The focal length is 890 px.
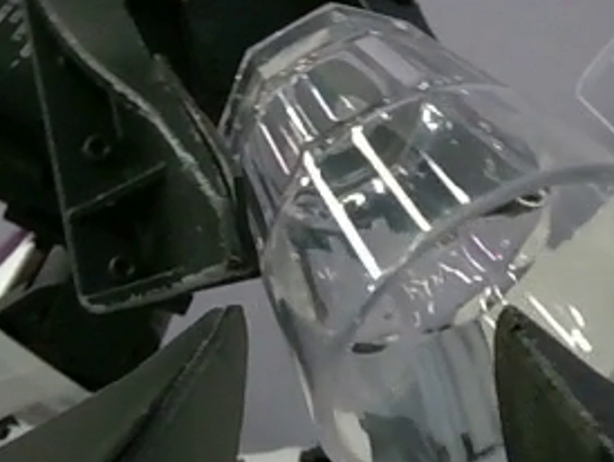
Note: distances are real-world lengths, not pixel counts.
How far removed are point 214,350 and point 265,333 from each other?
69.6cm

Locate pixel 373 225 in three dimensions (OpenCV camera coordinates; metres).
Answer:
(0.010, -0.001, 0.136)

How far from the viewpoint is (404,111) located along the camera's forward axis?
14.5 cm

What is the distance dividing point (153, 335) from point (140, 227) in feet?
0.681

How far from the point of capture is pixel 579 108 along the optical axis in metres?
0.681

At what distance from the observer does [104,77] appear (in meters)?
0.181

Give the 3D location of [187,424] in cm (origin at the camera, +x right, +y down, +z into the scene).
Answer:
(-1.3, 2.2, 10.3)

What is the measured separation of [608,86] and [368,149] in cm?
58.6

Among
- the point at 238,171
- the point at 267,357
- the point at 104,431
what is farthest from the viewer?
the point at 267,357

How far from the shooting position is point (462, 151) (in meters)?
0.139

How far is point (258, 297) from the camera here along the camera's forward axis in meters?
0.788

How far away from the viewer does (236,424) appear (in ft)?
0.453

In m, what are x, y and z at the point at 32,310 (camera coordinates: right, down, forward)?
(-0.116, 0.033, 0.384)

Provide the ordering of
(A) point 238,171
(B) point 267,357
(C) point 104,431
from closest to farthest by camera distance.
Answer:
1. (C) point 104,431
2. (A) point 238,171
3. (B) point 267,357

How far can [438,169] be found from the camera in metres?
0.137

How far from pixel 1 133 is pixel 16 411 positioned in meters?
0.182

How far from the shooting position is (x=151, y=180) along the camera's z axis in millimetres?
190

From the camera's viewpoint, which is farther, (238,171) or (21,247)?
(21,247)

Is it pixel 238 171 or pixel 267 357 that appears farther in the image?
pixel 267 357

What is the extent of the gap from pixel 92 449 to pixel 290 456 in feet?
1.380

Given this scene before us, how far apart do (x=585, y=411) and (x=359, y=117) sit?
0.068 metres

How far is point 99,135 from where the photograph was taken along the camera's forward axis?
201 millimetres
